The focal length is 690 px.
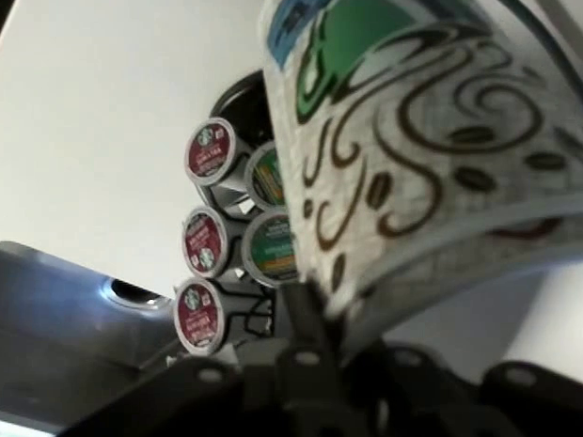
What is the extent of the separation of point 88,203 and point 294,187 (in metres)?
0.531

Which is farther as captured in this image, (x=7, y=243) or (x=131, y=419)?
(x=7, y=243)

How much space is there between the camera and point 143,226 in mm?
702

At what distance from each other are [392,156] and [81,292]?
0.728 metres

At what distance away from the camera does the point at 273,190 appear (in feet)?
1.507

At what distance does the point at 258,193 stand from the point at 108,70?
6.88 inches

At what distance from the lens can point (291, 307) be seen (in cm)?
15.2

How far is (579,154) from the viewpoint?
14.4 centimetres

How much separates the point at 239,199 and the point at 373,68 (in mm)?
325

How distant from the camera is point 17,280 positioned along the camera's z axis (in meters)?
0.790

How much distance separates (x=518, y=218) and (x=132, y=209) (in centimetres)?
58.3

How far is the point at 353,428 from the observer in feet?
0.328

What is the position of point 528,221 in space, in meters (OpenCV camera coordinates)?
(0.041, 0.001, 0.131)

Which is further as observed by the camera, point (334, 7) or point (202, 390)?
point (334, 7)

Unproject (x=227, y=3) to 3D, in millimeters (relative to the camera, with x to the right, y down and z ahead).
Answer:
(-46, -151, 492)

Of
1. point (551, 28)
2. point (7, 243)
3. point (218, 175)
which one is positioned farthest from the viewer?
point (7, 243)

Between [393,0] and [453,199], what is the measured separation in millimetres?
72

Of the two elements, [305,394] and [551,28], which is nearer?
[305,394]

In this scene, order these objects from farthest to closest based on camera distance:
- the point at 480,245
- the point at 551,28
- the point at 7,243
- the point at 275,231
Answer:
the point at 7,243 → the point at 551,28 → the point at 275,231 → the point at 480,245

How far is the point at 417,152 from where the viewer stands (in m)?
0.147

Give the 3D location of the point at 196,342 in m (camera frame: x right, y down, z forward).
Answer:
(-0.060, 0.078, 0.428)

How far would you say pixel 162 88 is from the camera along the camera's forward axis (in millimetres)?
552

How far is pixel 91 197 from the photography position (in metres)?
0.664
